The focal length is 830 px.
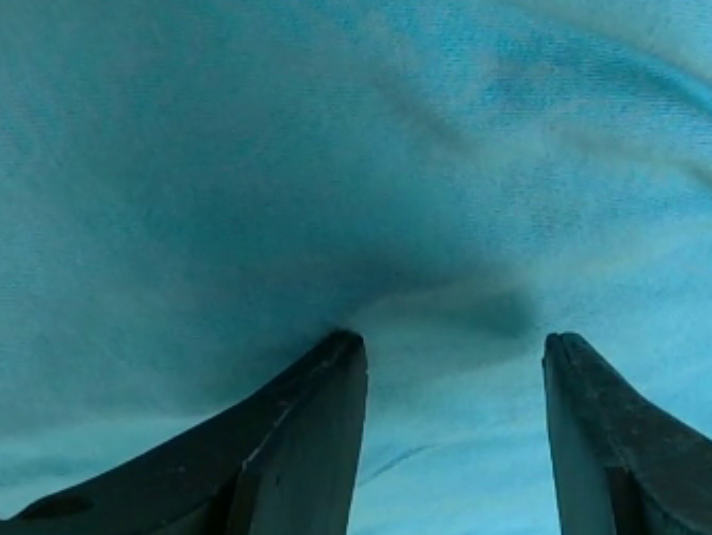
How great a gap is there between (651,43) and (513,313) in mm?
56

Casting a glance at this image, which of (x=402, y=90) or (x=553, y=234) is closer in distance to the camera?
(x=402, y=90)

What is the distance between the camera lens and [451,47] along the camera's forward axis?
0.359 feet

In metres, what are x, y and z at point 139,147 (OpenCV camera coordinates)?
(-0.028, -0.016, 0.114)

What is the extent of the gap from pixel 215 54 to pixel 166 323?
1.84 inches

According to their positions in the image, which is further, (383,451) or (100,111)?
(383,451)

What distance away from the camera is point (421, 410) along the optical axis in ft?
0.53

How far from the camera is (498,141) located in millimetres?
121

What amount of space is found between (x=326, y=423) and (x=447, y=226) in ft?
0.12

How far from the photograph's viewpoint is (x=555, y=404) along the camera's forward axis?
129 mm

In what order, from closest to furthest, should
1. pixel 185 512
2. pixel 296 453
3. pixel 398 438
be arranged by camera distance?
1. pixel 185 512
2. pixel 296 453
3. pixel 398 438

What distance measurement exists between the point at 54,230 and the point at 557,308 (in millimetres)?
84

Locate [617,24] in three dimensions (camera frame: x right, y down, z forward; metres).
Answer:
(0.035, -0.033, 0.108)

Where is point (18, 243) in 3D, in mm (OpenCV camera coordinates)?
(-45, -3, 120)

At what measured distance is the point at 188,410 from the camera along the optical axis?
0.481 ft

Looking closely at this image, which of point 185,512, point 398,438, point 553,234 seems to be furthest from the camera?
point 398,438

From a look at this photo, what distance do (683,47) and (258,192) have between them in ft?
0.21

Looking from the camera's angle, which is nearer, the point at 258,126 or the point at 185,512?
the point at 185,512

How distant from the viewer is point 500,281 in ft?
0.47

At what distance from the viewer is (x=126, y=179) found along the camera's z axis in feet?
0.38

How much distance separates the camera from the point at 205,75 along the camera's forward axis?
108 millimetres

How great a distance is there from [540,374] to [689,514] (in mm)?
99

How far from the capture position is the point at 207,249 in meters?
0.13
